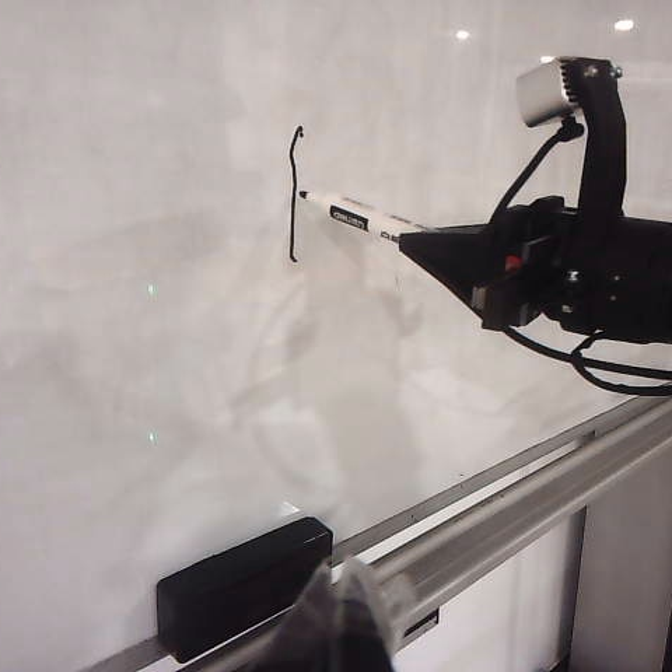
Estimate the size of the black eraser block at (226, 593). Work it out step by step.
Actual span ≈ 12.7 cm
Endpoints: (159, 627), (330, 541)
Span in the image = √((330 − 159)² + (627 − 541)²) = 191 px
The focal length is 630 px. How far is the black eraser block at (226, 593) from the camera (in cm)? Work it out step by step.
Depth = focal length × actual span ÷ span in the image = 630 × 12.7 ÷ 191 = 41.9 cm
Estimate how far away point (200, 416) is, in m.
0.402
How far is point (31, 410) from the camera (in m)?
0.329
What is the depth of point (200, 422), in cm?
40.2
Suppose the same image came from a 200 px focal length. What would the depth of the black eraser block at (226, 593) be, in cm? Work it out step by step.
Depth = focal length × actual span ÷ span in the image = 200 × 12.7 ÷ 191 = 13.3 cm
